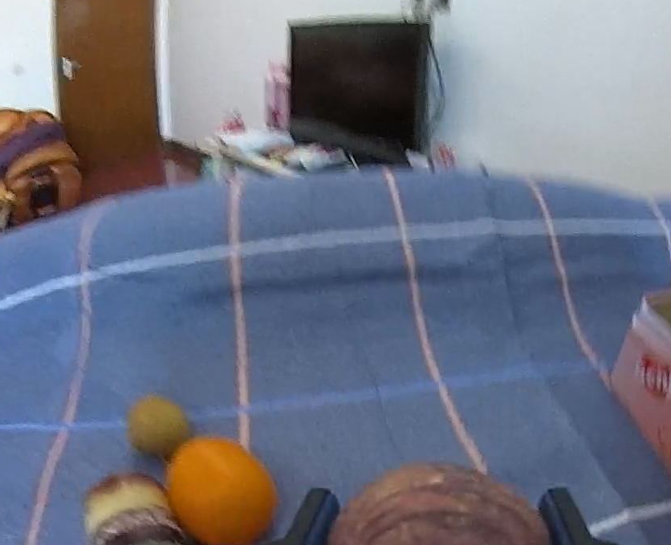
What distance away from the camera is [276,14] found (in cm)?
223.1

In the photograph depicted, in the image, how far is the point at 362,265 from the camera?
0.839ft

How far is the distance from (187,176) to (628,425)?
3397mm

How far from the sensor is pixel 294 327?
0.241 metres

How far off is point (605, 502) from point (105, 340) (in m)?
0.248

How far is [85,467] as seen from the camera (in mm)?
178

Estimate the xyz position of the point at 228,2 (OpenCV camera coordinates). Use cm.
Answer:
(-71.4, -165.0, 261.5)

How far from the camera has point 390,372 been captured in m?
0.223

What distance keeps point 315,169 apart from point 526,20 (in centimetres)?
83.1

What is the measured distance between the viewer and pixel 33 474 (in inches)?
6.82

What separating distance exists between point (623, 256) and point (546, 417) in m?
0.134

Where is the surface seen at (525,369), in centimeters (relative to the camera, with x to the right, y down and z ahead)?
(9.2, 4.6, 22.2)

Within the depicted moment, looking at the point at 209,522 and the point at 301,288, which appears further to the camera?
the point at 301,288

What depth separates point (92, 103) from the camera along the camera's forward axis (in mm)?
3509

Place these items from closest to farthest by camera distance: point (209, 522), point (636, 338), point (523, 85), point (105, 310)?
point (209, 522)
point (636, 338)
point (105, 310)
point (523, 85)

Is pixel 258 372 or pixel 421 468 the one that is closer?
pixel 421 468

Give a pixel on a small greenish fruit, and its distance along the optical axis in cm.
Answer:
(157, 425), 17.9 cm

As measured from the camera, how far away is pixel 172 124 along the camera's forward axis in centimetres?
387.5
